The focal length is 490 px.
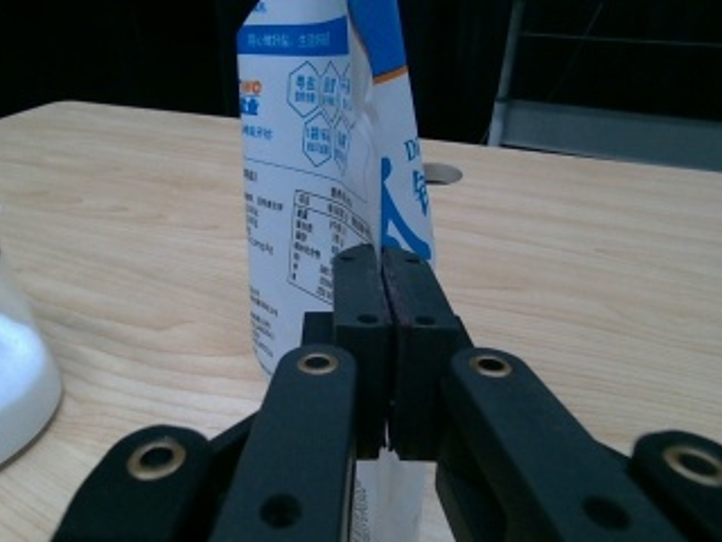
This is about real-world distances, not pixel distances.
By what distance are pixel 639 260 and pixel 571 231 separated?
0.153 ft

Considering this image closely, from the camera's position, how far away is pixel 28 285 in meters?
0.290

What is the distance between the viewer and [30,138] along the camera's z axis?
52.3 cm

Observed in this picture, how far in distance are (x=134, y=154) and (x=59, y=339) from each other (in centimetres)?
28.1

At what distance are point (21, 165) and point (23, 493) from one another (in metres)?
0.391

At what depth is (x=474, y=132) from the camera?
1669mm

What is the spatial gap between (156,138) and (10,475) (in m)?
0.406

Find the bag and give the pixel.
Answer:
[310,170]

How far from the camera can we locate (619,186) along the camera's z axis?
40.6 centimetres

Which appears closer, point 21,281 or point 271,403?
point 271,403

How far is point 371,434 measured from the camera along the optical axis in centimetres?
8.3

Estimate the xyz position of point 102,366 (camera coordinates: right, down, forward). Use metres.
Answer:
(-0.126, 0.047, 0.232)

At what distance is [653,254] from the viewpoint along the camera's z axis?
31.9cm

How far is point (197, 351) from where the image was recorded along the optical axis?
0.243m

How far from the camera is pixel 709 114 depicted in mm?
1375

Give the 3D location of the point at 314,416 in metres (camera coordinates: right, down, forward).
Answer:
(-0.006, 0.018, 0.062)

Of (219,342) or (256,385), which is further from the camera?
(219,342)

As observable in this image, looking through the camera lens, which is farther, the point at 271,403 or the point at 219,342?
the point at 219,342
